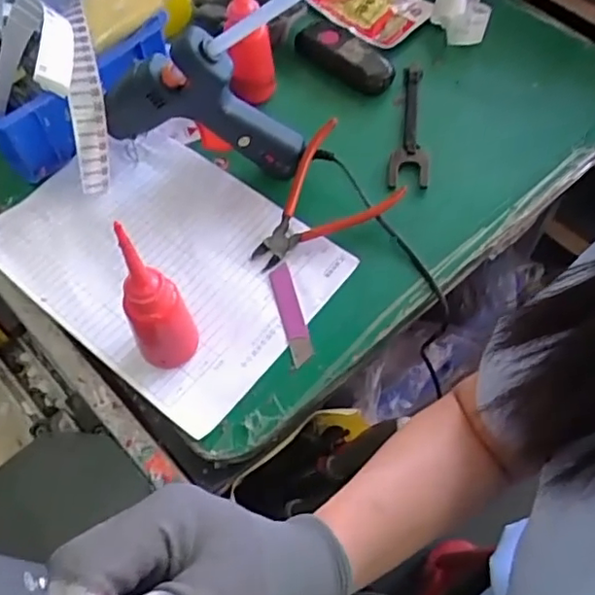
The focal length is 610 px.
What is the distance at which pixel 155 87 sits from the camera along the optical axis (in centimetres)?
51.9

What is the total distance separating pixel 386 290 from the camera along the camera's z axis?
53.2 centimetres

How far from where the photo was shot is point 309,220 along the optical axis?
607 mm

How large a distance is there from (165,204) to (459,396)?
1.055 feet

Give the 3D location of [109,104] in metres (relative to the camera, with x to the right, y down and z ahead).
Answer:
(-0.168, -0.172, 0.544)

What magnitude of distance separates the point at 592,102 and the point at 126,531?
600mm

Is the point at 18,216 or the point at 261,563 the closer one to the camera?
the point at 261,563

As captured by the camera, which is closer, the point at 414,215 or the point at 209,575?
the point at 209,575

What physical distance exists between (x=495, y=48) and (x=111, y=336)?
50.5 cm

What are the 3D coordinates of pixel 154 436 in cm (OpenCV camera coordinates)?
(-11.7, 11.3, 49.8)

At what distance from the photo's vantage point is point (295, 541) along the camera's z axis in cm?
27.0

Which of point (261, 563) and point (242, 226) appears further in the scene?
point (242, 226)

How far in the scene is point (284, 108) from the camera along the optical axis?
629 millimetres

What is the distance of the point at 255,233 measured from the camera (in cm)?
56.2

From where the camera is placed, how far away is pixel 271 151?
557mm

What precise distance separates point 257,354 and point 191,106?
0.730 ft

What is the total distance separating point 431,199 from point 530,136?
128 millimetres

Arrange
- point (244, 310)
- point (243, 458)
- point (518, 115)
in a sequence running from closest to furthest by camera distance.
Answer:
1. point (243, 458)
2. point (244, 310)
3. point (518, 115)

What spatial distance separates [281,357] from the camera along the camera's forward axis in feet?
1.657

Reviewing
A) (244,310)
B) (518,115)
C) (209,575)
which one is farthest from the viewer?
(518,115)

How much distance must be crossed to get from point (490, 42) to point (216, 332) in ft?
1.437

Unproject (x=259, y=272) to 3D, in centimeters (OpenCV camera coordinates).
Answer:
(-3.4, -2.2, 54.4)

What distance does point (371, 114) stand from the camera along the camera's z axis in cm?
63.8
